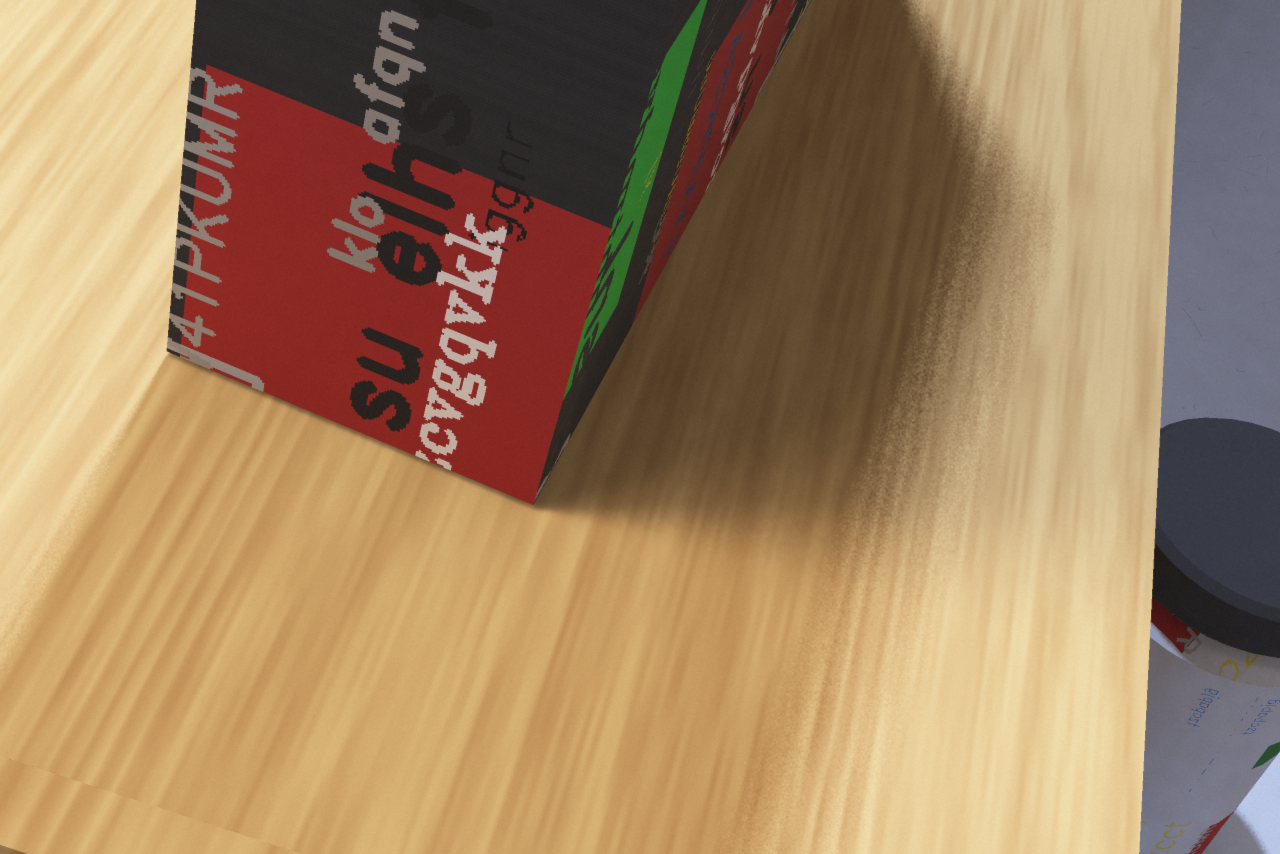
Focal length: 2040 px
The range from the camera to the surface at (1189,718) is 18 in.
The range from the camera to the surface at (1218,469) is 18 in.
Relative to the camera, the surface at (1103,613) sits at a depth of 11 in.
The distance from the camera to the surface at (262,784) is 9 in.
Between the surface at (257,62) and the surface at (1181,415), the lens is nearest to the surface at (257,62).
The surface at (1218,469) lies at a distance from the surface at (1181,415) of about 54 in.
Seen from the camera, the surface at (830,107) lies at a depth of 14 in.
